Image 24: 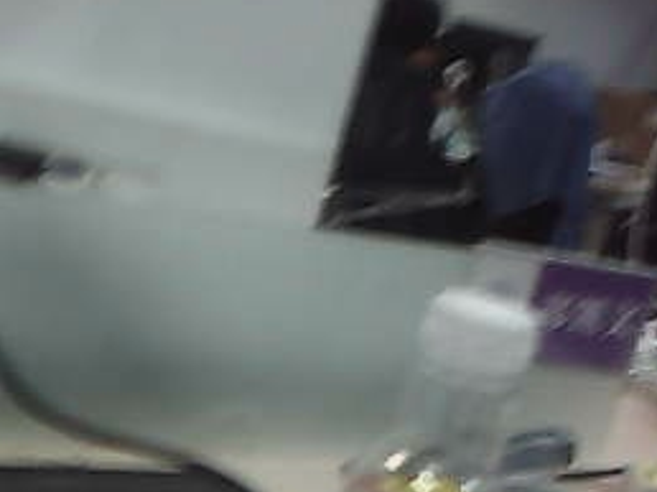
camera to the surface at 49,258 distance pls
70.8 centimeters
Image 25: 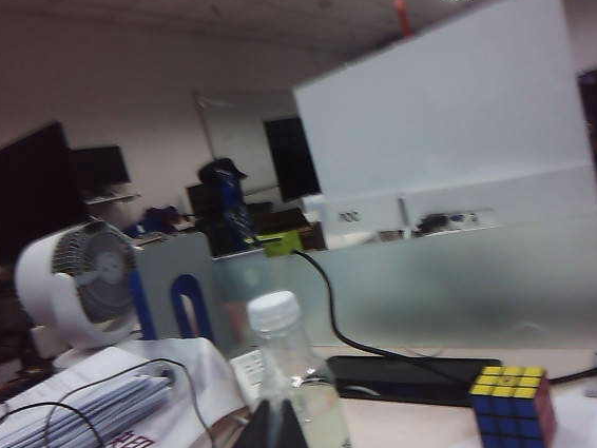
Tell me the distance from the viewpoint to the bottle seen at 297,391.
37.7 centimeters
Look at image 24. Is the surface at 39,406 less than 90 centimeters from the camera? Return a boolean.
true
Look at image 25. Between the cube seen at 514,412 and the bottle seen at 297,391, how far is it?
19.9 centimeters
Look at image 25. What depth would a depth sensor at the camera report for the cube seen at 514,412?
42.0 centimeters
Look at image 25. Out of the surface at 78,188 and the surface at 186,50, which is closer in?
the surface at 78,188
